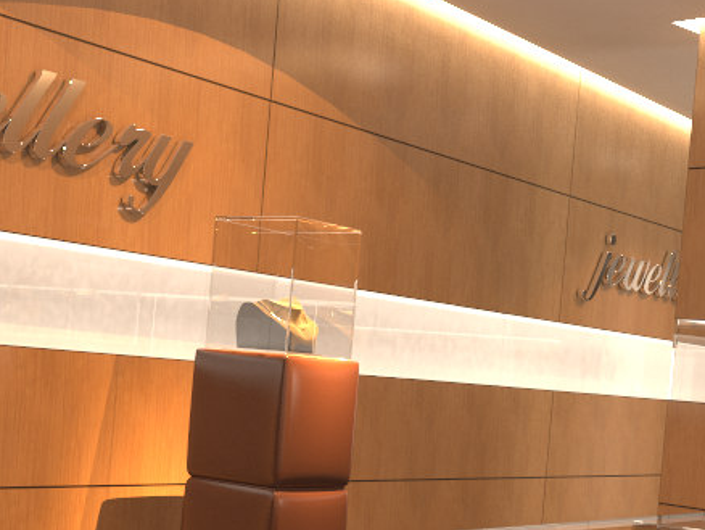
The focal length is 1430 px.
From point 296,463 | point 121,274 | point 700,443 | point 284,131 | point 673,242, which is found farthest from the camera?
point 673,242

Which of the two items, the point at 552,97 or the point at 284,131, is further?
the point at 552,97

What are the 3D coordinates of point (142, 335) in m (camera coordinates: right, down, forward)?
(-0.84, 0.28, 5.67)

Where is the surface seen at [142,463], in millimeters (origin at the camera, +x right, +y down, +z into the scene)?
(-844, 793, 5672)

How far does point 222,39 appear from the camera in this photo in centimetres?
603

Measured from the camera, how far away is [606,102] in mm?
8844

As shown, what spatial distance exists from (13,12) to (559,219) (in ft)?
13.5

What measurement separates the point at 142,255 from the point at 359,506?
192 centimetres

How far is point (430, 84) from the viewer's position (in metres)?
7.29

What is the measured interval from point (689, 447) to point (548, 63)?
2457mm

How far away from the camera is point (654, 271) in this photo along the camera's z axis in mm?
9466

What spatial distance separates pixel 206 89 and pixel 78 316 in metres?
1.15

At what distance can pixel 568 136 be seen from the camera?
8.48m

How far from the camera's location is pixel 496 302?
7.87m

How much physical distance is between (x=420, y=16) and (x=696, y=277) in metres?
1.87

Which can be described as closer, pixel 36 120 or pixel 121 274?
pixel 36 120

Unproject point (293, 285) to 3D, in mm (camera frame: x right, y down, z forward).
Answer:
(-214, 78, 5198)

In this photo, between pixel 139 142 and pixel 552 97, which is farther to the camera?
pixel 552 97

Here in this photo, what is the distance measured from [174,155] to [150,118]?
0.18 meters

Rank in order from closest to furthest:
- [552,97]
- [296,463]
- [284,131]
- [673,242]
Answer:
[296,463] → [284,131] → [552,97] → [673,242]

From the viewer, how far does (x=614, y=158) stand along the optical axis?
896 centimetres

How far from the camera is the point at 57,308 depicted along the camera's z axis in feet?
17.4

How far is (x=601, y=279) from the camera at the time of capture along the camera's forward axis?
8.78m
